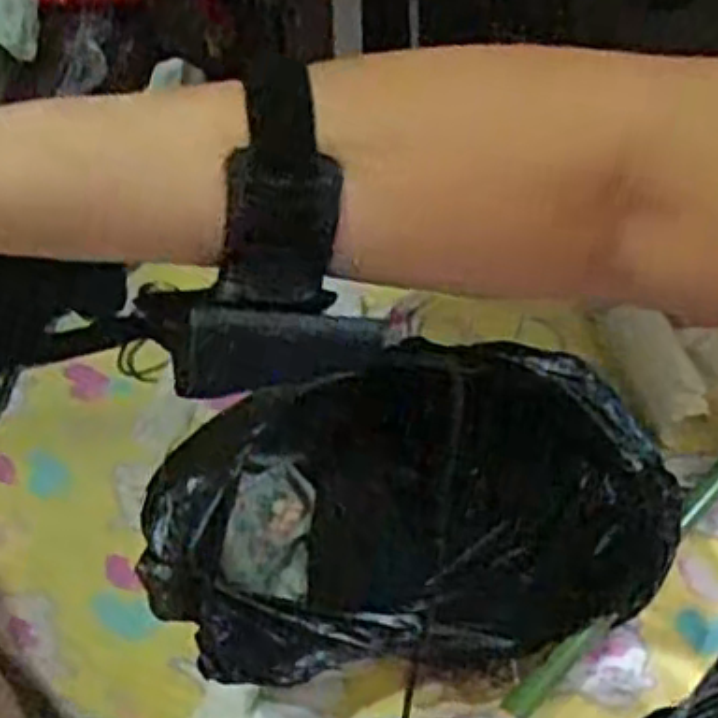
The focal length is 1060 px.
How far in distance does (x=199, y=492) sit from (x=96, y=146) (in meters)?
0.485

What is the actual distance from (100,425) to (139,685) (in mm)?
319

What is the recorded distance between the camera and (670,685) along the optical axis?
897 millimetres

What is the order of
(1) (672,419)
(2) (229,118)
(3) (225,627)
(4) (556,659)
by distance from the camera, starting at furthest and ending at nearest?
(1) (672,419), (4) (556,659), (3) (225,627), (2) (229,118)

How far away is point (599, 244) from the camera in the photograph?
34.7 cm

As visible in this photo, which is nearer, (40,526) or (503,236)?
(503,236)

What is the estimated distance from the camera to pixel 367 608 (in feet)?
2.881

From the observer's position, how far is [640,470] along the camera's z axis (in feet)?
2.684

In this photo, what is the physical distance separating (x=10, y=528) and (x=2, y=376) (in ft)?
0.586

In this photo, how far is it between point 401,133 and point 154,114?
7.5 cm

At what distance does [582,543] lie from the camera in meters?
0.858

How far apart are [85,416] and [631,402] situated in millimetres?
569

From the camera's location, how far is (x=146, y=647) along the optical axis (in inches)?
36.61

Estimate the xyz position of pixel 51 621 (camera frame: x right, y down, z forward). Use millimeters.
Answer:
(-286, 244, 983)

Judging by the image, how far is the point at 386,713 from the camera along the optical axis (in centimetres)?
87.5

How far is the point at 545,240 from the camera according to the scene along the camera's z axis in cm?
35.0

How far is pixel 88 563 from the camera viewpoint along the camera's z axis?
101.4 cm

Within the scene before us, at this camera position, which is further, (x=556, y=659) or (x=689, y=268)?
(x=556, y=659)

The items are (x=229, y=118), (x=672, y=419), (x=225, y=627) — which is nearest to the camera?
(x=229, y=118)

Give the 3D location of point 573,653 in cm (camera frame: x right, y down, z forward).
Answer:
(17.9, 24.6, 86.9)

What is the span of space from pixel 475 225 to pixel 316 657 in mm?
556

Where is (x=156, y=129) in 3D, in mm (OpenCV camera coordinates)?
(-62, -69, 328)

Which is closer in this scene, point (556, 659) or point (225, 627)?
point (225, 627)
